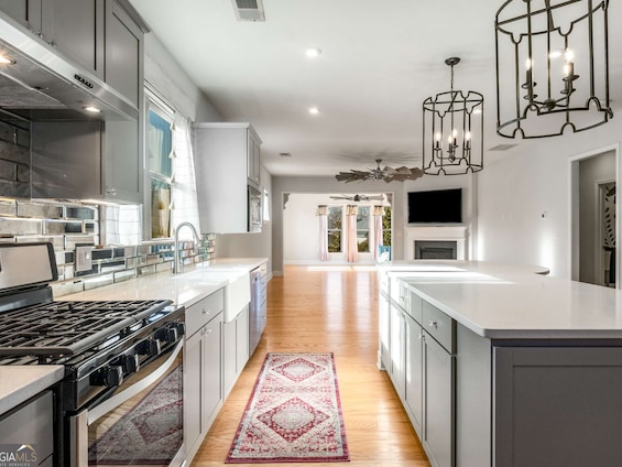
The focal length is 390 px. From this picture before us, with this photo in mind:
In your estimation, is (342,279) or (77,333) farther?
(342,279)

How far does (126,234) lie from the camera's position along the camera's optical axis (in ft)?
7.62

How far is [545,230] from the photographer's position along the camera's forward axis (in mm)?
6080

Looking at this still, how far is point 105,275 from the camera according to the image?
216cm

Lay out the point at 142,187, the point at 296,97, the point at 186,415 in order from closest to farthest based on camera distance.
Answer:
1. the point at 186,415
2. the point at 142,187
3. the point at 296,97

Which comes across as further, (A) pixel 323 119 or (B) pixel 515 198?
(B) pixel 515 198

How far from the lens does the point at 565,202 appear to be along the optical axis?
217 inches

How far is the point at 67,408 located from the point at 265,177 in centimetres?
793

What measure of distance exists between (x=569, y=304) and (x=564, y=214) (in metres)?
4.75

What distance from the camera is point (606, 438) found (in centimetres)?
122

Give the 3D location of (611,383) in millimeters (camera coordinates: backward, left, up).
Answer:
(-1219, -958, -479)

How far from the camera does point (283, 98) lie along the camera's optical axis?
415 cm

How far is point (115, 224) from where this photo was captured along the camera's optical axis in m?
2.23

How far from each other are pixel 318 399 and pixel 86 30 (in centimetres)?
247

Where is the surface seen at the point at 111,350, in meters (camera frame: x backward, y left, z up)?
(-1.10, 0.55, -0.33)

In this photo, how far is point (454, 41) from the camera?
2.85 meters

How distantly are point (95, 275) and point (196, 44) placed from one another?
1.86 meters

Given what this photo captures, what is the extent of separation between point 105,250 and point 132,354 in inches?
44.0

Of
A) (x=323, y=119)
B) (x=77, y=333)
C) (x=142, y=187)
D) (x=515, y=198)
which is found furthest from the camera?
(x=515, y=198)

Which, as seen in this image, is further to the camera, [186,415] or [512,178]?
[512,178]

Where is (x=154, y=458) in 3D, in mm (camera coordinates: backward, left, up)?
(-1398, 552, -796)

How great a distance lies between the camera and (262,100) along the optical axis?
4215 mm

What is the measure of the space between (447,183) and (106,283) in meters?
8.44
